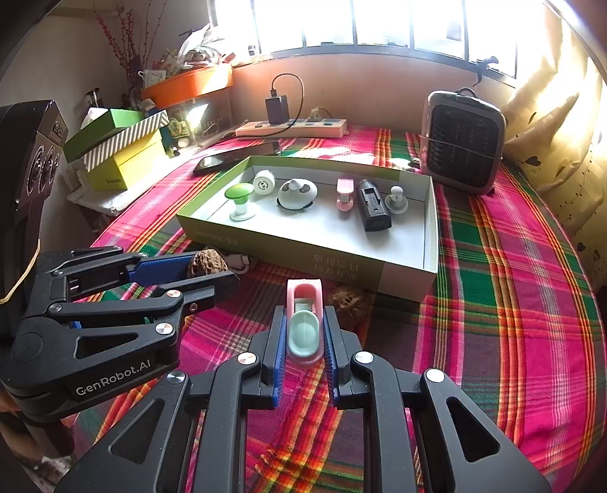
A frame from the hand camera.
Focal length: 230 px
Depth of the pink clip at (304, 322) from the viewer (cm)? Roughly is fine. 11
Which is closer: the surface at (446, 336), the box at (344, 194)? surface at (446, 336)
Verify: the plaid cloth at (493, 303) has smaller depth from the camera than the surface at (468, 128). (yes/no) Yes
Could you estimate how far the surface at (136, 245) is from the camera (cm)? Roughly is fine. 25
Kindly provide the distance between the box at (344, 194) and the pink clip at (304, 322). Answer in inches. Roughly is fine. 6
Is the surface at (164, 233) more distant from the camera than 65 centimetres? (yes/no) No
